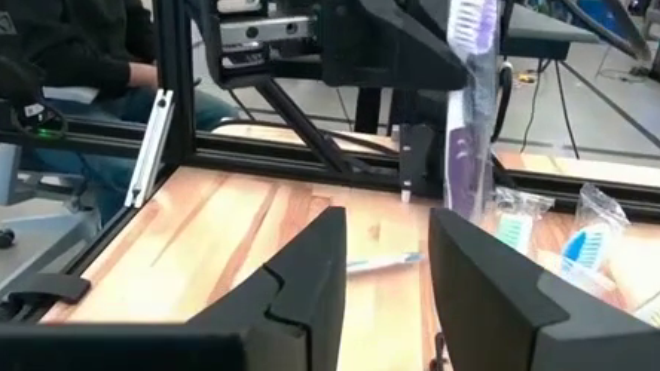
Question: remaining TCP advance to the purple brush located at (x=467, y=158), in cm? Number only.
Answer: 9

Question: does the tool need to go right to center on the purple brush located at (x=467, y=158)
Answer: Yes

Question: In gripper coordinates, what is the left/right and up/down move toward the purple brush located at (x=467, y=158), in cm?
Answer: right by 4 / down by 2

